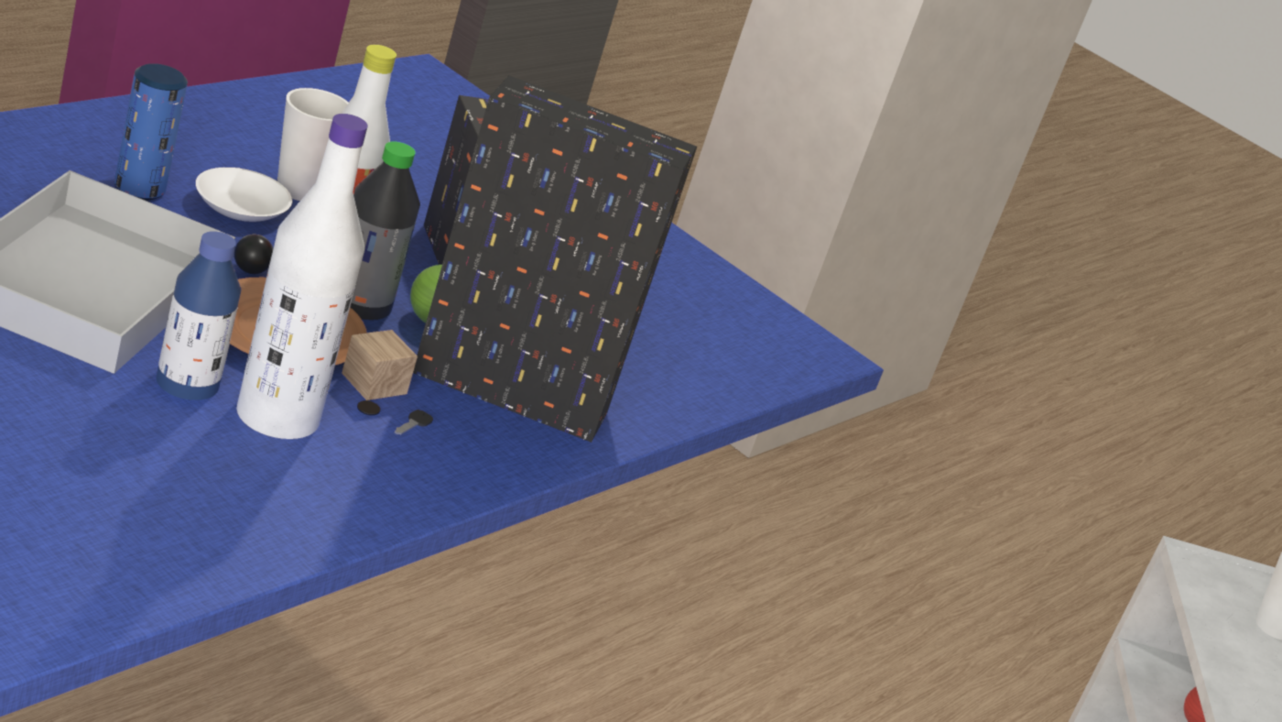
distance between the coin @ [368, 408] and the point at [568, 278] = 0.2 m
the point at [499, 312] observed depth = 2.0 m
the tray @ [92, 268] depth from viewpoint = 2.0 m
